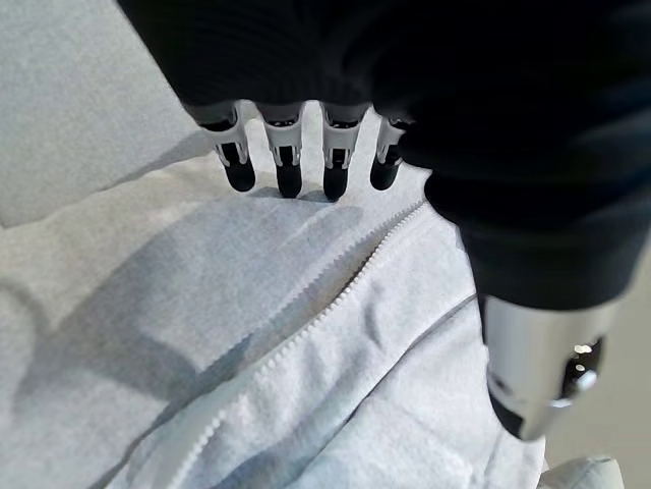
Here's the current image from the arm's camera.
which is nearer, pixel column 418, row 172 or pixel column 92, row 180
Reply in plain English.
Pixel column 418, row 172, it seems.

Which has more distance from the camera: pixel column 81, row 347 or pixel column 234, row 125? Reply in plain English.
Pixel column 81, row 347, it's more distant.

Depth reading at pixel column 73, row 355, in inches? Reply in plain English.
Depth: 6.2 inches.

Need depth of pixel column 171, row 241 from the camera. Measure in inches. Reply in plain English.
Maybe 7.0 inches.

